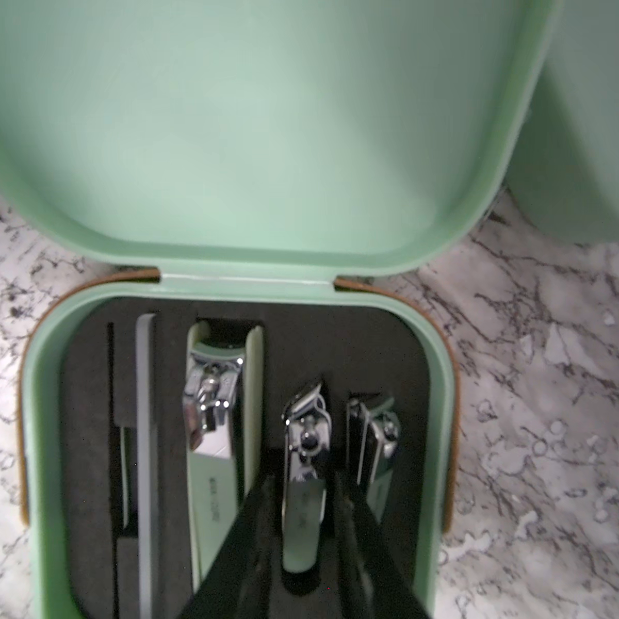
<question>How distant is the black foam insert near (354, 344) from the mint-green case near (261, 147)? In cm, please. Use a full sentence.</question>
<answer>The straight-line distance between the mint-green case near (261, 147) and the black foam insert near (354, 344) is 5.1cm.</answer>
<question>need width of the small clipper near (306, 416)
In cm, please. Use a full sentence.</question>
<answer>A grasp on the small clipper near (306, 416) requires a jaw opening of about 1.1cm.</answer>
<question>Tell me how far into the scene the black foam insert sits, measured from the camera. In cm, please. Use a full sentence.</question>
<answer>The distance from the camera to the black foam insert comes out to 9.3cm.</answer>
